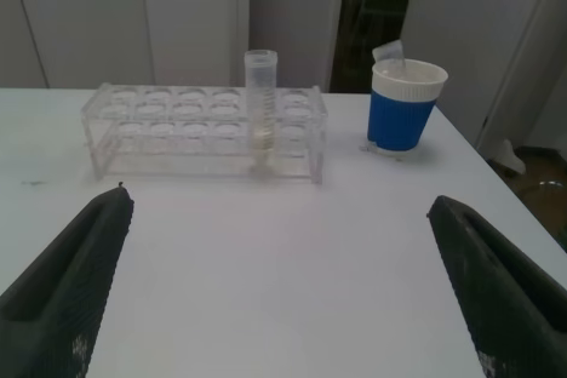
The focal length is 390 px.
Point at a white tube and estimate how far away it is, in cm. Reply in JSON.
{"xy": [261, 108], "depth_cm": 37.9}
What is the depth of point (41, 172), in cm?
42.5
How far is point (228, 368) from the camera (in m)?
0.251
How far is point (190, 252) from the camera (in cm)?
33.2
